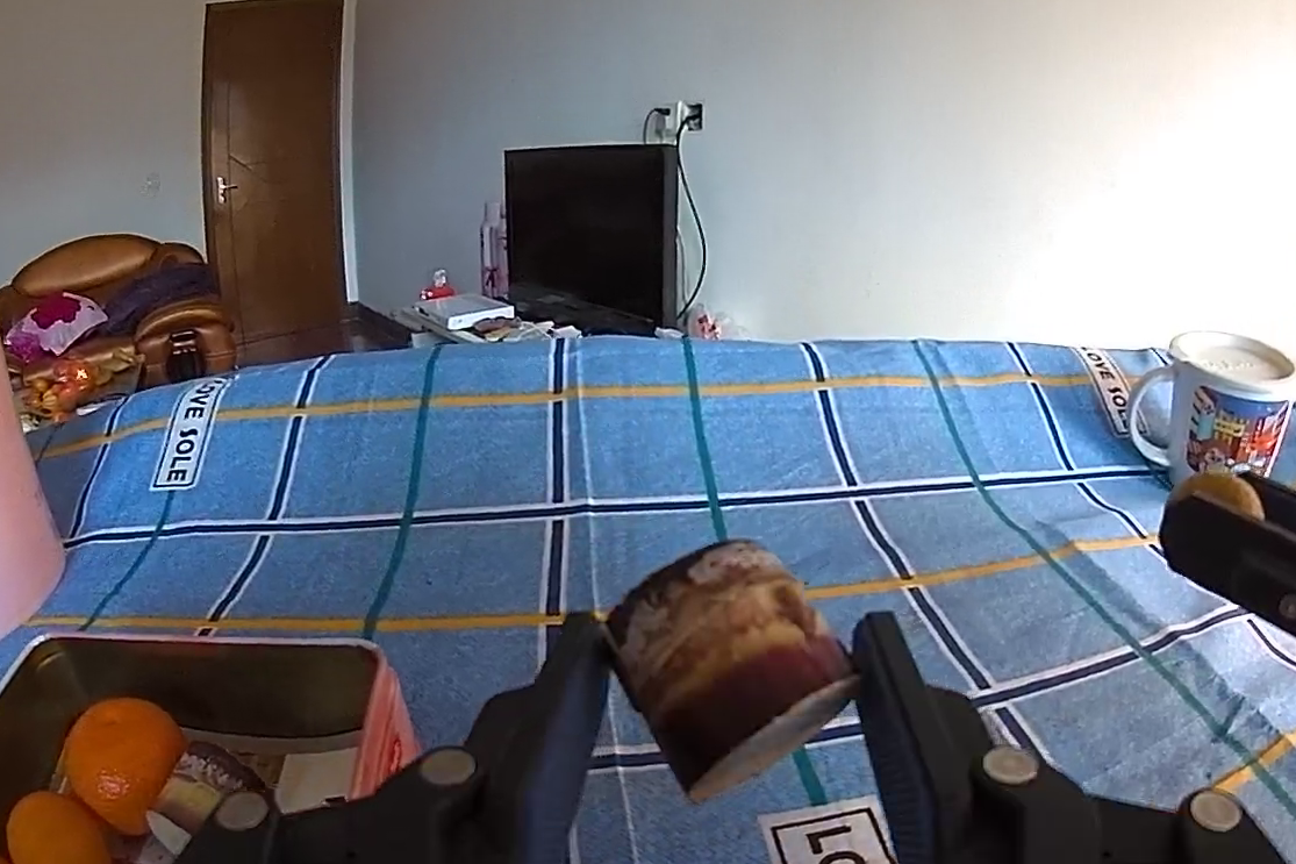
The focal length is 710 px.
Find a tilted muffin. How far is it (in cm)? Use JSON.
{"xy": [732, 662], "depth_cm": 9.8}
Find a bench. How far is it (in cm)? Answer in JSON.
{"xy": [981, 470], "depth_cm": 40.6}
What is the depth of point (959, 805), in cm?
7.3
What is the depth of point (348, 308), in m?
3.96
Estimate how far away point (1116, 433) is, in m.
0.45
